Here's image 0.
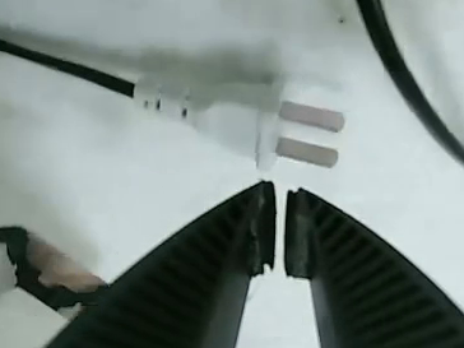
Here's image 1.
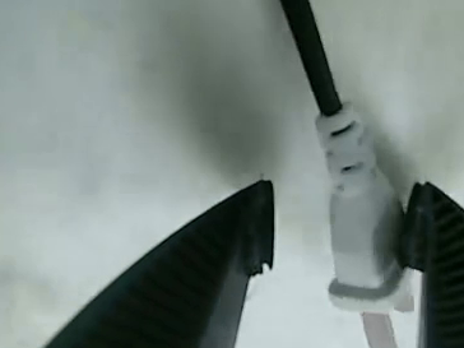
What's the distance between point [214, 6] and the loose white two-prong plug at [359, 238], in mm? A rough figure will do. ~55 millimeters
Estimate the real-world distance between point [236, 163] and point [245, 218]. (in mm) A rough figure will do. ~16 millimeters
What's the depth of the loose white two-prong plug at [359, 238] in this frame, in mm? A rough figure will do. ~118 millimeters
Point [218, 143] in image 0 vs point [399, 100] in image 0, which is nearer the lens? Point [399, 100] in image 0
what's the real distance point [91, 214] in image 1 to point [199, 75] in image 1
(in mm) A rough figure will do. ~41 millimeters
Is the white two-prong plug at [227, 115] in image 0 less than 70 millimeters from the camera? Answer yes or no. No
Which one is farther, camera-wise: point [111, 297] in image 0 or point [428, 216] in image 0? Point [428, 216] in image 0
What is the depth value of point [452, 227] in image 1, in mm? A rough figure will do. ~107 millimeters
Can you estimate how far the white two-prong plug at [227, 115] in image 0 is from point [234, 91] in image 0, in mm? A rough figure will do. ~7 millimeters
